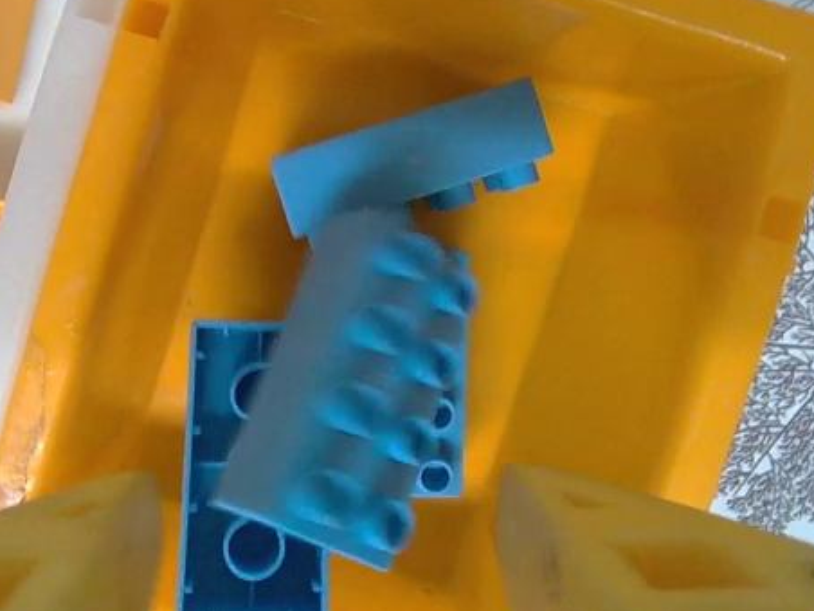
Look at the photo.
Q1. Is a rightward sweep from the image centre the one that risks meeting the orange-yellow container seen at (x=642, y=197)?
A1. yes

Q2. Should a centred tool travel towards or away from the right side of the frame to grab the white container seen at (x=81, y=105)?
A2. away from

